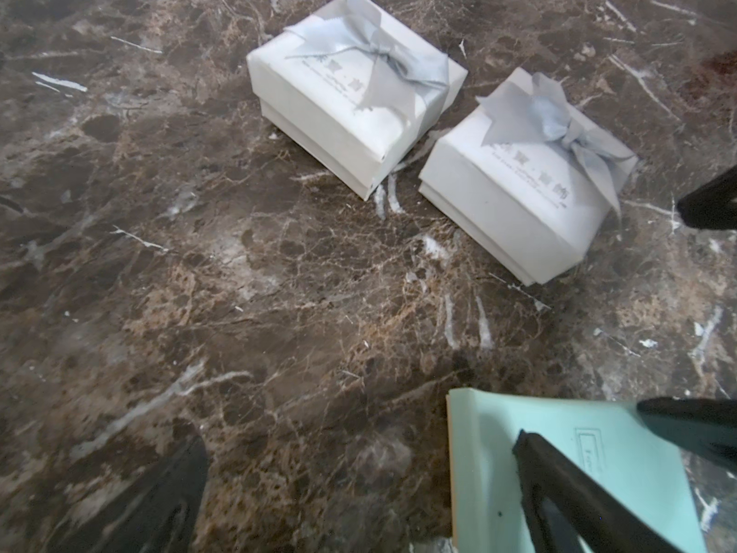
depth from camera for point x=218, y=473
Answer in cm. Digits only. 11
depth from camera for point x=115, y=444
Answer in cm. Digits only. 11
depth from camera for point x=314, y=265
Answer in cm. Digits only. 14
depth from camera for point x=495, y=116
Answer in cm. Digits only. 14
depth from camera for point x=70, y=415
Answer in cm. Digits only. 11
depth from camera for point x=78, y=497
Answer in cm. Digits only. 10
